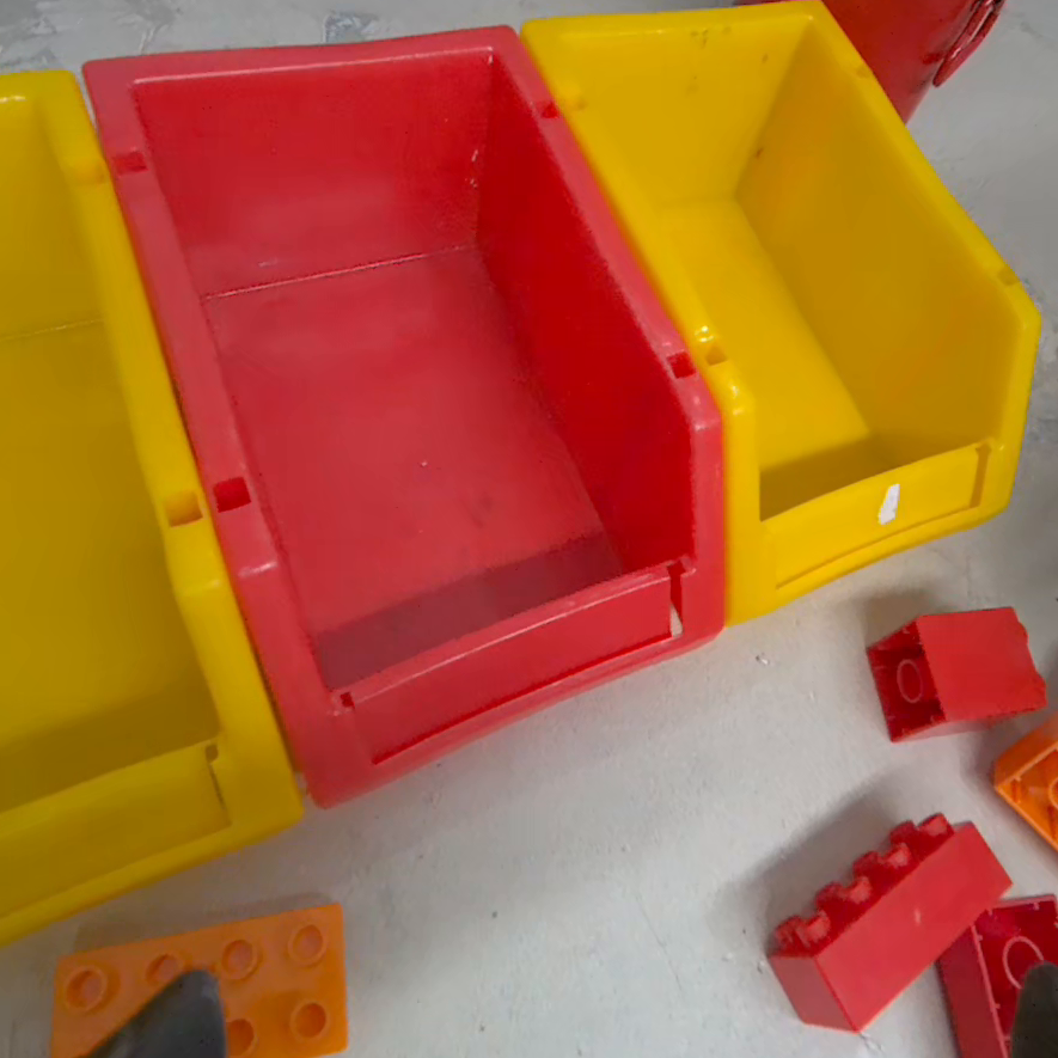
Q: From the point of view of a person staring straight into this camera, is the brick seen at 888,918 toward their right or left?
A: left
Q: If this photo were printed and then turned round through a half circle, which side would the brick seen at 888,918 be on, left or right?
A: left
